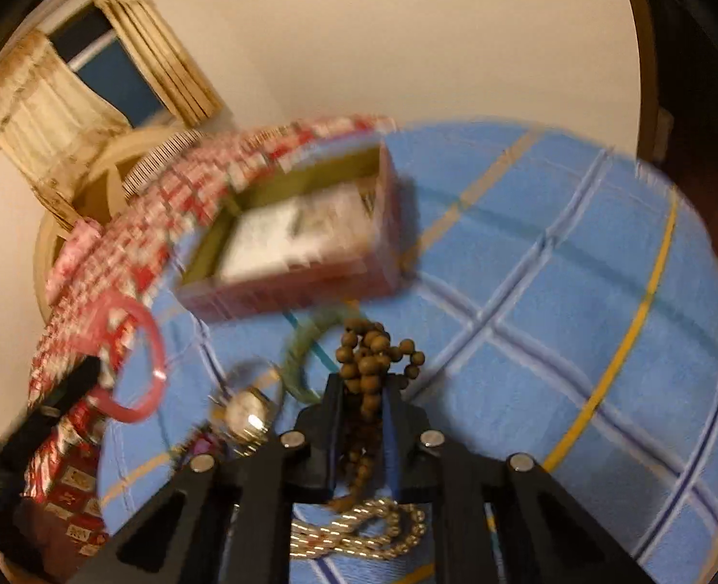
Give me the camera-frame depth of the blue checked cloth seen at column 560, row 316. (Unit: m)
about 0.134 m

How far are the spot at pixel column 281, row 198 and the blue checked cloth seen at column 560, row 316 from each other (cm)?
about 29.3 cm

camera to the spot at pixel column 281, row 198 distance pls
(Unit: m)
about 0.316 m

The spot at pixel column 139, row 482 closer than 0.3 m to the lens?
yes

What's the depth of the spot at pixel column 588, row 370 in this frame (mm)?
about 110 mm

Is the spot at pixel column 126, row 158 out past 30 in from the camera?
yes

